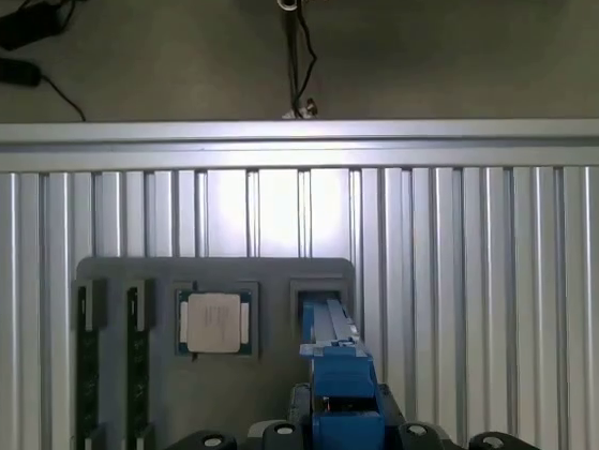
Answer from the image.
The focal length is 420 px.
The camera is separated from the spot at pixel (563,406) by 318 millimeters.
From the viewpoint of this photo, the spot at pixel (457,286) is 322 millimeters away.
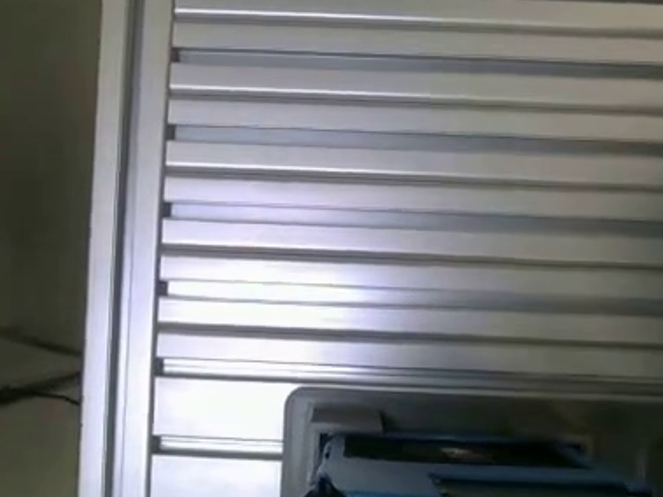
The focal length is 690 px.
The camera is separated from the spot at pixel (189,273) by 352 millimeters.
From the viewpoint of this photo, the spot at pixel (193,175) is 357 millimeters away.
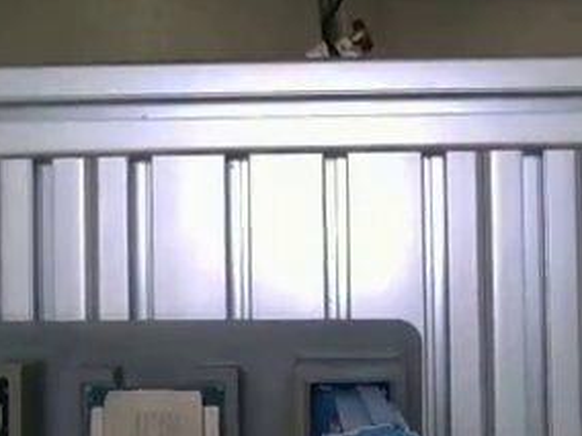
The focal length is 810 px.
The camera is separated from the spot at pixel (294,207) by 325 millimeters.
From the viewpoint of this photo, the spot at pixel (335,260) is 323 millimeters away.
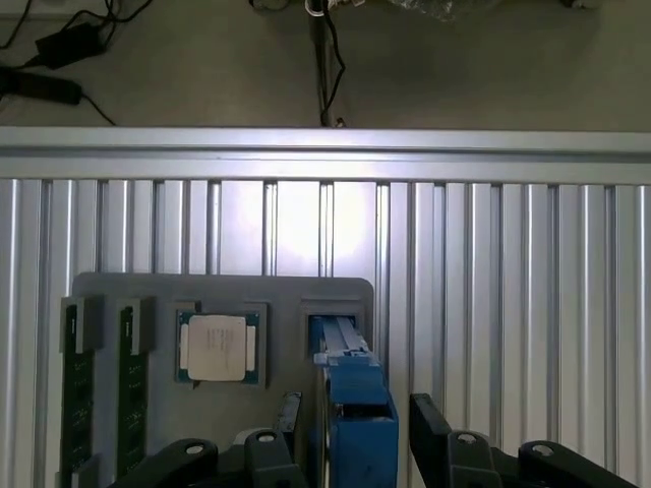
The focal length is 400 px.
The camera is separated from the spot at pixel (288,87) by 1133 millimeters.
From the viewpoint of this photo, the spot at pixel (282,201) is 280 millimeters away.
